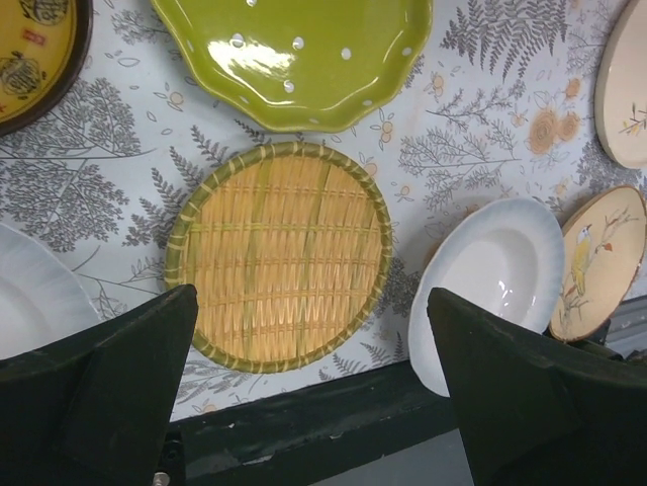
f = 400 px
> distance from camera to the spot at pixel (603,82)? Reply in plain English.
Roughly 41.0 cm from the viewpoint.
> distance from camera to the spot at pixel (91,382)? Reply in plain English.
Roughly 8.1 cm from the viewpoint.
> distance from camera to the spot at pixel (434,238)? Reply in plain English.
Roughly 38.1 cm from the viewpoint.
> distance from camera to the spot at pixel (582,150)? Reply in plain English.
Roughly 44.3 cm from the viewpoint.
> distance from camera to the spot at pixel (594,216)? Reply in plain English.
Roughly 47.3 cm from the viewpoint.
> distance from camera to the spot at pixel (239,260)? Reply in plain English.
Roughly 28.7 cm from the viewpoint.
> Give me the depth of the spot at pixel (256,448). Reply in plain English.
I'd estimate 36.0 cm.
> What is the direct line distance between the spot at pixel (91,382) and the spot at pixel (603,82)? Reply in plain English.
~51.8 cm
